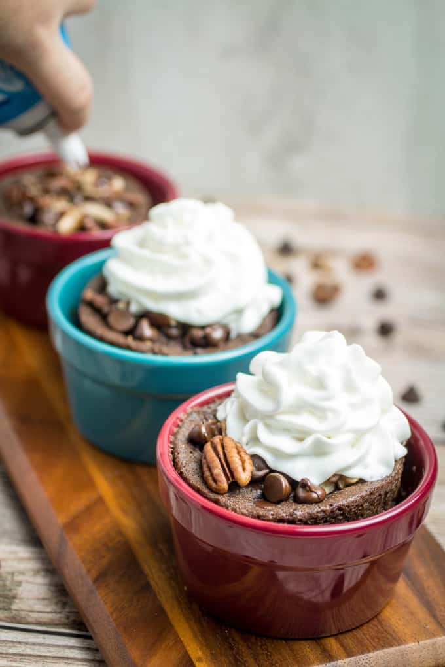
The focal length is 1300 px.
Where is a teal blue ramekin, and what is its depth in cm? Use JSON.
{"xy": [137, 378], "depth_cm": 50.8}
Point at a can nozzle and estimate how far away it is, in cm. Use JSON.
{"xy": [67, 145], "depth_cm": 61.6}
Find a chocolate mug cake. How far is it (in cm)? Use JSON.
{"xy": [299, 437], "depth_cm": 43.8}
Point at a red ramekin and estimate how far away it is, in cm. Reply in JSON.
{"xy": [288, 553], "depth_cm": 41.3}
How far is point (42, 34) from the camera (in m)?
0.51
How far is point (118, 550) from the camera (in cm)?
48.1
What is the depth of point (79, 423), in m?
0.55
